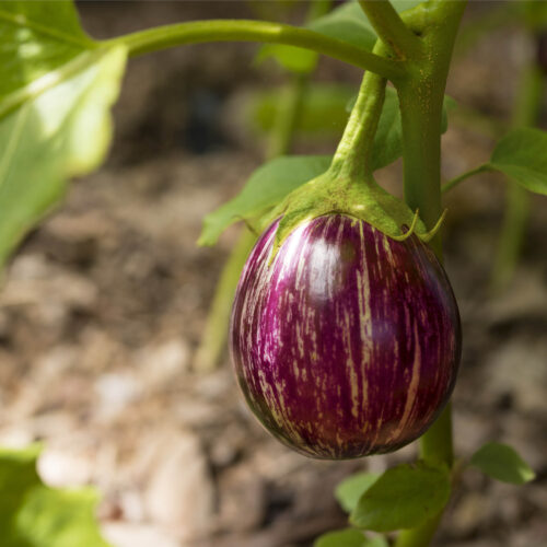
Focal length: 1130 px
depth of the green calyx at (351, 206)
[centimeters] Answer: Its depth is about 36.2 centimeters.
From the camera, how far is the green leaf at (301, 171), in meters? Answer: I'd estimate 0.436 meters.
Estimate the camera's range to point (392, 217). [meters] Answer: About 0.363 meters from the camera.
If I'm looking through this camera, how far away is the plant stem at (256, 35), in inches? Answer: About 13.9 inches from the camera.
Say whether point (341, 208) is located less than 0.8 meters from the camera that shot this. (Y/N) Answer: Y
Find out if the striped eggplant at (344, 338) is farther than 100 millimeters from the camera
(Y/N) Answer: Y
